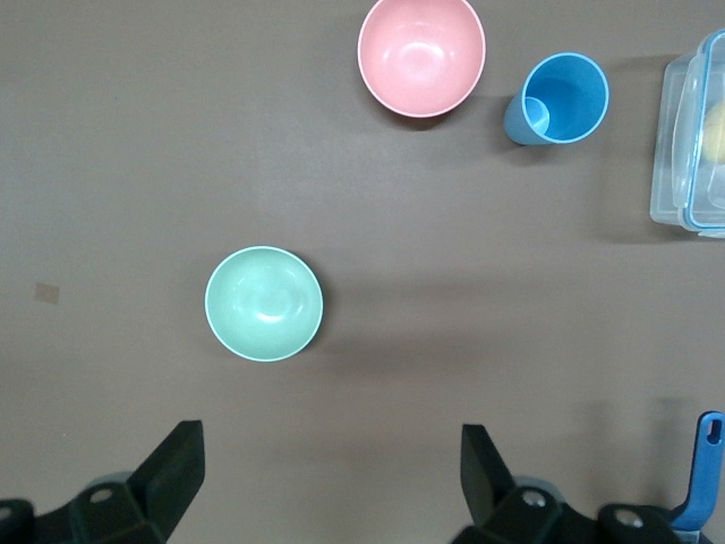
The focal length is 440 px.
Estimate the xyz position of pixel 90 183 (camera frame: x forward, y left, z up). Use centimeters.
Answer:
(53.8, 34.1, 11.2)

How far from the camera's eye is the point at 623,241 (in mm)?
542

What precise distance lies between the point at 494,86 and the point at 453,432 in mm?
439

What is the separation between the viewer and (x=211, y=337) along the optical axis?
0.567 meters

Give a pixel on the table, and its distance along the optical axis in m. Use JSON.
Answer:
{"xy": [334, 442], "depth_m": 0.585}

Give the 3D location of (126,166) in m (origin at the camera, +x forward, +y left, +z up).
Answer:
(0.535, 0.294, 0.132)

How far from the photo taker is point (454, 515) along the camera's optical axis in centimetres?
59.8

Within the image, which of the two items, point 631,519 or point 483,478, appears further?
point 483,478

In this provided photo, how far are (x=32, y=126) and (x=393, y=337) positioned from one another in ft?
1.687

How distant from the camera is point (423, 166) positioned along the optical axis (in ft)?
1.745

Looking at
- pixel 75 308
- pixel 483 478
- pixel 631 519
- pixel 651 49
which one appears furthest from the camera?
pixel 75 308

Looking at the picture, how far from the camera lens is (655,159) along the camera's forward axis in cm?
52.5

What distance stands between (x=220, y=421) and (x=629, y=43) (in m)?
0.690

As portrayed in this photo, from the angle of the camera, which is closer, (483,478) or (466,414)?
(483,478)

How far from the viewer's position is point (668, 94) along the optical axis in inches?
19.71

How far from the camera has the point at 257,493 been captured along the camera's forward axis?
1.958 feet

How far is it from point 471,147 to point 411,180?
0.082 metres

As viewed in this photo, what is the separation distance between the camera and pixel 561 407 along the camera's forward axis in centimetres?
57.4
